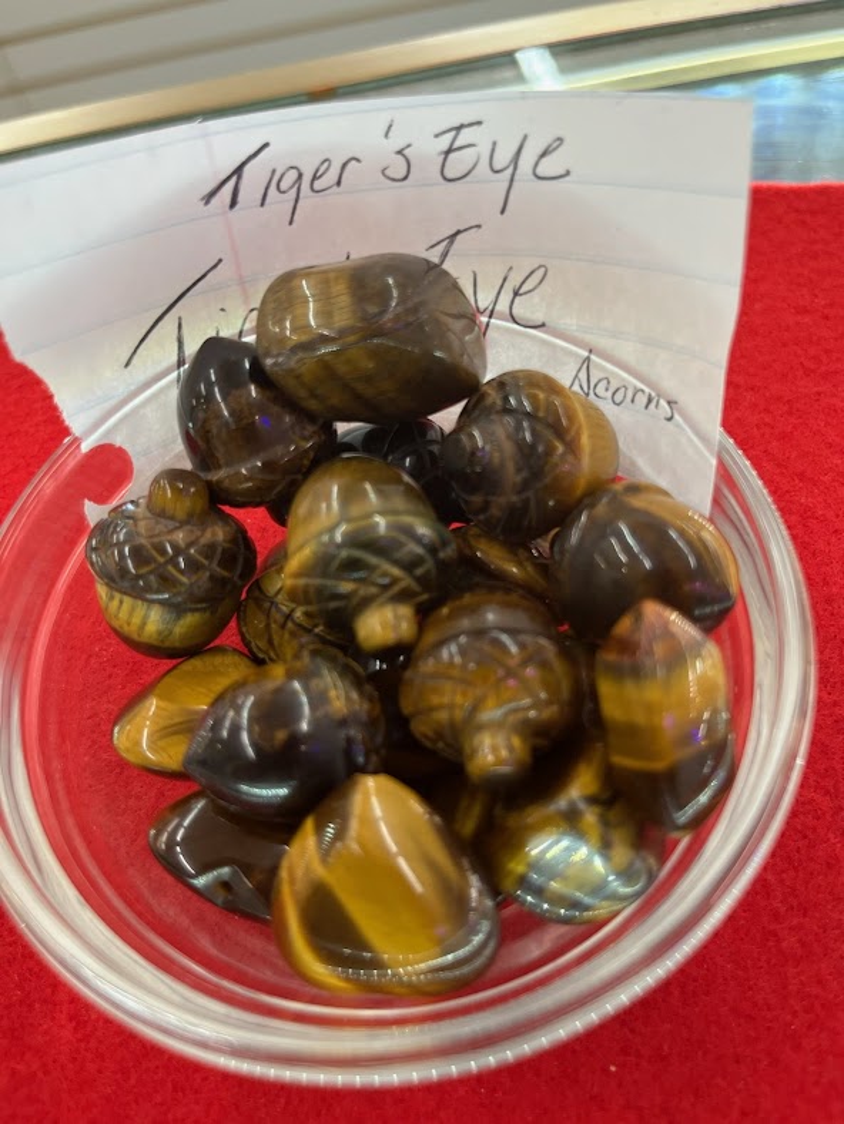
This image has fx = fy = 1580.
The span of the tiger's eye acorn seen at (371, 339) from edge to edge is 0.018 m.
The physical length of the striped golden acorn seen at (666, 717) comes to roughly 0.023 m.
Relative to the camera, the carved acorn stem seen at (495, 755) sits at a depth of 0.158 m.
Measured point to point, the tiger's eye acorn seen at (371, 339) and the striped golden acorn seen at (666, 717) are 0.051 m apart.
